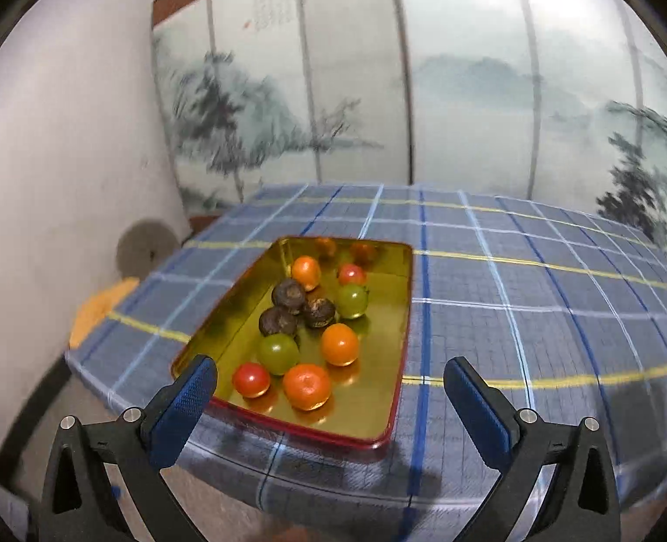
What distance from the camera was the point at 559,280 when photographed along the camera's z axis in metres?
0.301

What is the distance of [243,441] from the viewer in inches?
6.96

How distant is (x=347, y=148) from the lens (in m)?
1.107

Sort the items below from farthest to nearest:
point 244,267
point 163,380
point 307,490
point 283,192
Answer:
point 283,192
point 244,267
point 163,380
point 307,490

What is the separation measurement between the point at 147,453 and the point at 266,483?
5.85 inches

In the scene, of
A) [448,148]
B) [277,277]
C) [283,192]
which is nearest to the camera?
[277,277]

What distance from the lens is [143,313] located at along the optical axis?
322mm

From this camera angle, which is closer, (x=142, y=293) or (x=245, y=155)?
(x=142, y=293)

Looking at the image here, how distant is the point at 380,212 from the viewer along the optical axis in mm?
534

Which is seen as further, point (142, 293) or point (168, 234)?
point (168, 234)

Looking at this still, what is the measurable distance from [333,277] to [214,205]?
1.516m

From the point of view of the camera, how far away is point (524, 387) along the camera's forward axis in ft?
0.609

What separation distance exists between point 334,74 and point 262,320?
1.124 metres

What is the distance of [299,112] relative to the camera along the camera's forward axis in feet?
3.723

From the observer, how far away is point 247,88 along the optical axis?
1095mm

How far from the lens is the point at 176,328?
0.293 metres

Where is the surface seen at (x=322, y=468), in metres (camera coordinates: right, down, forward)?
(-0.007, 0.144, 0.158)

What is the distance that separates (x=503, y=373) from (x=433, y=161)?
2.958 feet

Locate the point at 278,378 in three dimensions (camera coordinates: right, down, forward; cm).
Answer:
(-5.0, 9.9, 23.0)

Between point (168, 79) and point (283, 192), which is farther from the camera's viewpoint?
point (168, 79)

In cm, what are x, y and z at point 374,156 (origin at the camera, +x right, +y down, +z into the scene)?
(17.1, -47.7, 104.2)

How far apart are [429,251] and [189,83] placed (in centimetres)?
161.7

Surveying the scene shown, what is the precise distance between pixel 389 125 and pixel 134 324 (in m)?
1.026
